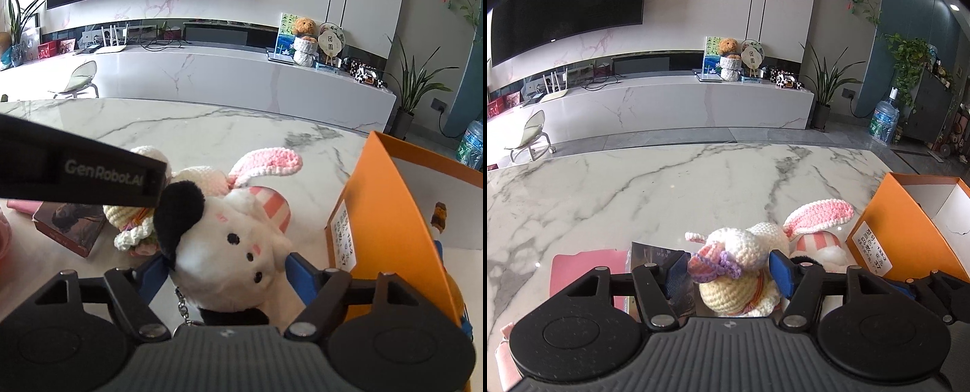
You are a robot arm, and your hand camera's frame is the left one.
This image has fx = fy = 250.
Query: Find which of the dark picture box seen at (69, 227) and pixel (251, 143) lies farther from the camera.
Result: pixel (251, 143)
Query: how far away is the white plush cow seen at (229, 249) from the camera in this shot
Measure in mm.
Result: 124
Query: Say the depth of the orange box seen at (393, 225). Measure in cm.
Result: 12.8
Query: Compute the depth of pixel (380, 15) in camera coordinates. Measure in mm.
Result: 1133
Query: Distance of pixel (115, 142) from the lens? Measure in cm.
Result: 31.7
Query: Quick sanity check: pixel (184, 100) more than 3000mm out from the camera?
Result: no
